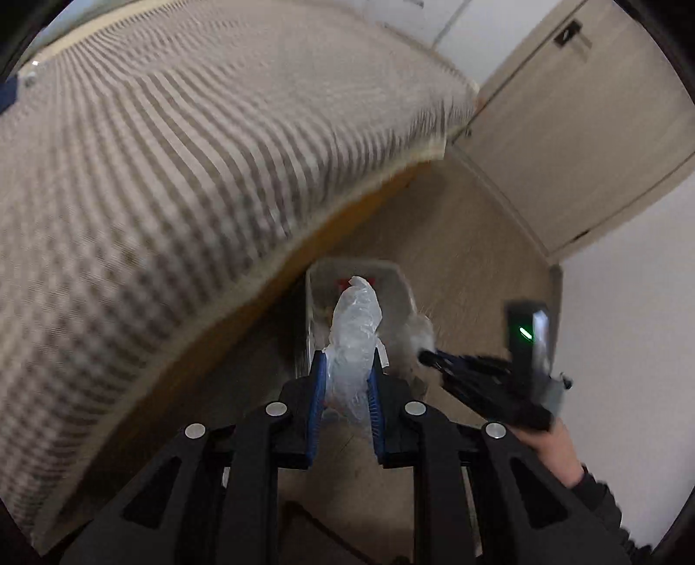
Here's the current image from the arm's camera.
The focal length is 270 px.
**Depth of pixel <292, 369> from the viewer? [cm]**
approximately 58.7 centimetres

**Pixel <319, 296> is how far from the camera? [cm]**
approximately 56.6 centimetres

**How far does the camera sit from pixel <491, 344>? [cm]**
approximately 84.1 centimetres

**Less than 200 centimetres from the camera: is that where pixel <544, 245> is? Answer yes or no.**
yes

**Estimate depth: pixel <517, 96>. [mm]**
approximately 763 millimetres

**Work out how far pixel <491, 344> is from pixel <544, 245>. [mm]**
approximately 816 millimetres

